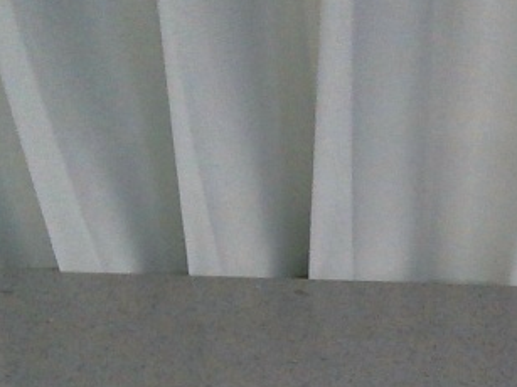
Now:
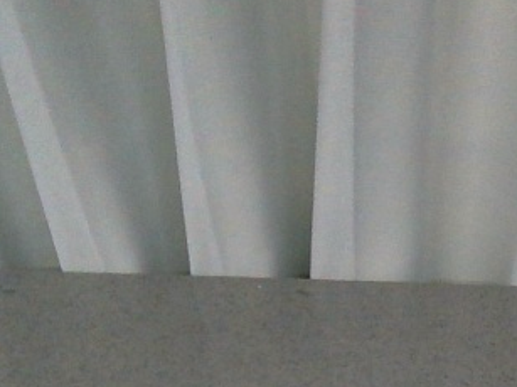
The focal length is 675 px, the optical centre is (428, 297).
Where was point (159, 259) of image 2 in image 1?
[156, 260]
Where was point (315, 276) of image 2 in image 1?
[314, 277]
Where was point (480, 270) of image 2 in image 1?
[479, 269]
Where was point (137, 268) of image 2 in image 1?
[135, 268]
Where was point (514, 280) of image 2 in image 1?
[513, 280]
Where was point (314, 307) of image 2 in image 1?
[312, 307]
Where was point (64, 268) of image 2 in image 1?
[62, 268]
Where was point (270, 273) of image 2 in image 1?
[268, 273]
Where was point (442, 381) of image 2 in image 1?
[440, 381]
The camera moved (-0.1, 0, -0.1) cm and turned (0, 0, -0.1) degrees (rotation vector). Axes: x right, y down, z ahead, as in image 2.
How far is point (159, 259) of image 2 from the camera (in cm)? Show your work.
Same point in image 1: (156, 260)
Lens distortion: small
Without the rotation = (156, 260) rotated by (0, 0, 0.1) degrees = (156, 260)
Parallax in x = 156 - 159 = -3 px, too small to triangulate
Estimated depth ≈ 69.1 cm
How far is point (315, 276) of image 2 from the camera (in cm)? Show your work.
Same point in image 1: (314, 277)
Lens distortion: small
Without the rotation = (314, 277) rotated by (0, 0, 0.1) degrees = (314, 277)
Parallax in x = 314 - 315 = -1 px, too small to triangulate
Estimated depth ≈ 67.0 cm
